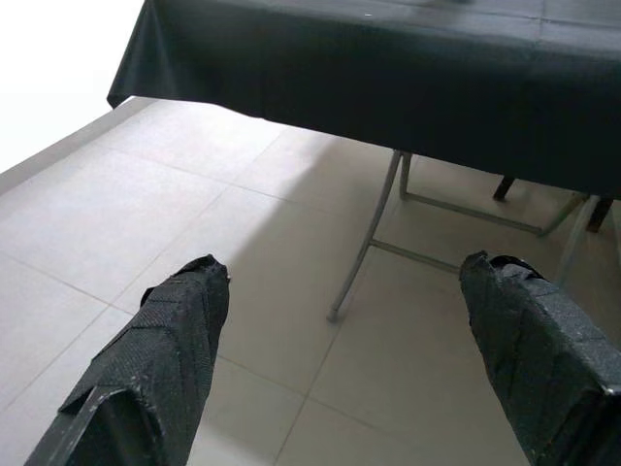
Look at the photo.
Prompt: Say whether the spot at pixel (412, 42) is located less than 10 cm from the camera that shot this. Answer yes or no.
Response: No

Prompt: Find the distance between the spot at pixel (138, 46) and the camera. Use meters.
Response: 0.430

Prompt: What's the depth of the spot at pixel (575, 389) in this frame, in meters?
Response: 0.061

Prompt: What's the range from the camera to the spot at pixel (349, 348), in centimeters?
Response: 86.9

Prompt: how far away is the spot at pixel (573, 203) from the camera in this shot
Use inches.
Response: 37.6

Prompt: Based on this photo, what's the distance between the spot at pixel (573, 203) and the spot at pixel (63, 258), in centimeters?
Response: 133.9

